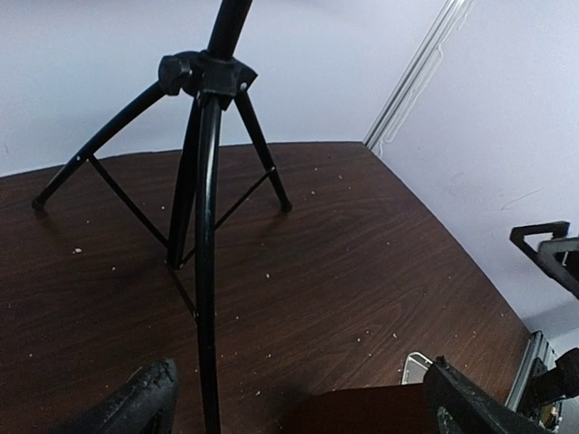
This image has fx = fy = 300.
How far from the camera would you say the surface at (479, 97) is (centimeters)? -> 61.3 cm
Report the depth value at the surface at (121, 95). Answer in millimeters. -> 377 mm
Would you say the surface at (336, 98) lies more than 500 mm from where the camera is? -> Yes
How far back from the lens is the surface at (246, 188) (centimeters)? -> 50.8 cm
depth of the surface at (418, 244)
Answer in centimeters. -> 60.1 cm
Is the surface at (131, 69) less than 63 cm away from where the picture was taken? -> Yes
